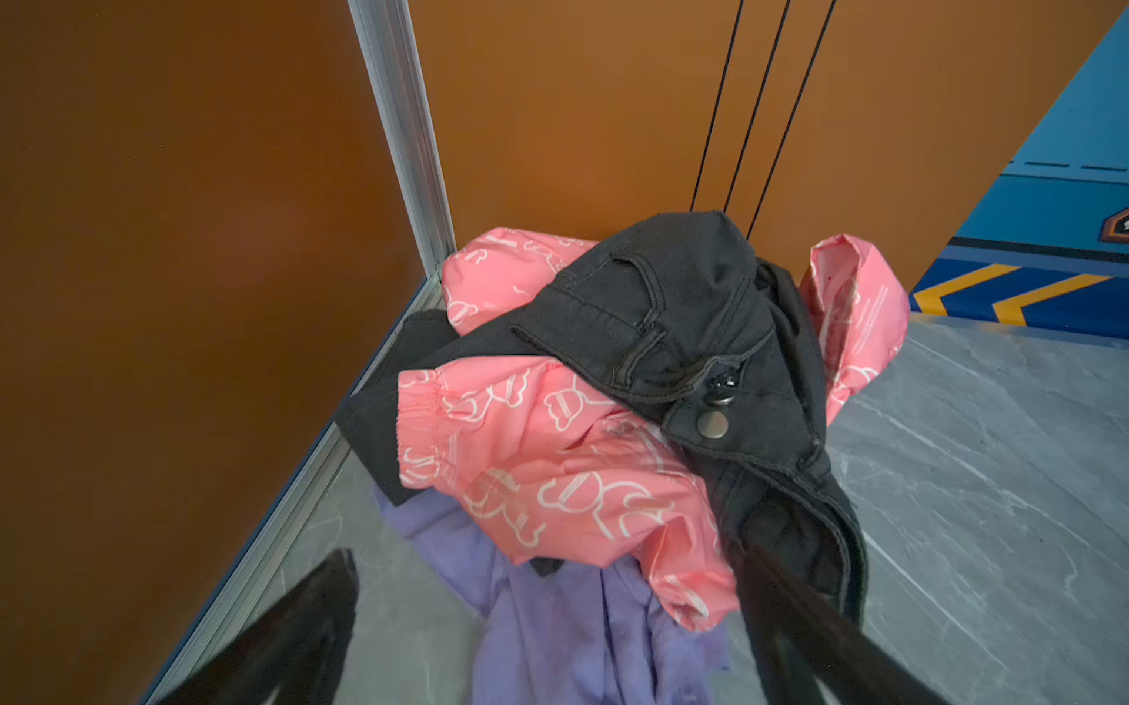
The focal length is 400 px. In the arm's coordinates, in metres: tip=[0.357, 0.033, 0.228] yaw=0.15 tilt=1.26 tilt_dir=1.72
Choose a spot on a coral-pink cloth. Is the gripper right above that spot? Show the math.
Coral-pink cloth: pixel (566, 476)
Going straight down, the gripper lands at: (552, 688)
Error right in the picture: about 0.007 m
Error up in the picture: about 0.069 m
Picture right, in the arm's axes = (cos(yaw), sin(yaw)) = (cos(0.15), sin(0.15)) = (0.989, 0.149)
Picture up, in the arm's axes = (-sin(yaw), cos(yaw)) = (-0.149, 0.989)
Move = error right * picture right + error up * picture up = 0.007 * (0.989, 0.149) + 0.069 * (-0.149, 0.989) = (-0.003, 0.069) m
Target = tip + move = (0.357, 0.033) + (-0.003, 0.069) = (0.354, 0.102) m
Distance to move = sqrt((-0.003)^2 + 0.069^2) = 0.069 m
Lined up (within 0.02 m)? 0.069 >= 0.02, so no
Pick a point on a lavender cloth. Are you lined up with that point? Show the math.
Lavender cloth: pixel (582, 640)
Going straight down, the gripper lands at: (552, 688)
Error right in the picture: about 0.017 m
Error up in the picture: about 0.022 m
Picture right, in the arm's axes = (cos(yaw), sin(yaw)) = (cos(0.15), sin(0.15)) = (0.989, 0.149)
Picture up, in the arm's axes = (-sin(yaw), cos(yaw)) = (-0.149, 0.989)
Move = error right * picture right + error up * picture up = 0.017 * (0.989, 0.149) + 0.022 * (-0.149, 0.989) = (0.014, 0.024) m
Target = tip + move = (0.357, 0.033) + (0.014, 0.024) = (0.371, 0.057) m
Distance to move = sqrt(0.014^2 + 0.024^2) = 0.028 m
Lined up (within 0.02 m)? 0.028 >= 0.02, so no
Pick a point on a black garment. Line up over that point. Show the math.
Black garment: pixel (676, 321)
Going straight down, the gripper lands at: (552, 688)
Error right in the picture: about 0.090 m
Error up in the picture: about 0.180 m
Picture right, in the arm's axes = (cos(yaw), sin(yaw)) = (cos(0.15), sin(0.15)) = (0.989, 0.149)
Picture up, in the arm's axes = (-sin(yaw), cos(yaw)) = (-0.149, 0.989)
Move = error right * picture right + error up * picture up = 0.090 * (0.989, 0.149) + 0.180 * (-0.149, 0.989) = (0.062, 0.191) m
Target = tip + move = (0.357, 0.033) + (0.062, 0.191) = (0.419, 0.224) m
Distance to move = sqrt(0.062^2 + 0.191^2) = 0.201 m
Already lined up (within 0.02 m)? 0.201 >= 0.02, so no
